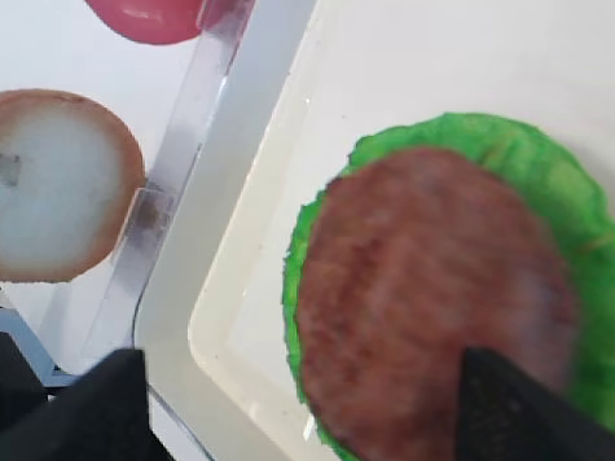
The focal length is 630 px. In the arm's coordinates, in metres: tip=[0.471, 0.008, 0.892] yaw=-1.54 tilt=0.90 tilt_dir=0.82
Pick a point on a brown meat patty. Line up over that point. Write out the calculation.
Brown meat patty: at (430, 304)
Where the gripper would land: (411, 389)
Gap right in the picture ≈ 0.007 m
Gap up in the picture ≈ 0.020 m
Picture right, in the arm's axes = (cos(yaw), sin(yaw)) = (cos(-1.54), sin(-1.54)) = (0.031, -1.000)
Picture up, in the arm's axes = (-sin(yaw), cos(yaw)) = (1.000, 0.031)
Move = gap right · picture right + gap up · picture up = 0.007 · (0.031, -1.000) + 0.020 · (1.000, 0.031) = (0.020, -0.006) m
Goal = tip + move = (0.471, 0.008) + (0.020, -0.006) = (0.491, 0.002) m
Length of the move = √(0.020² + (-0.006)²) = 0.021 m
Already lined up (within 0.02 m)? 0.021 ≥ 0.02, so no
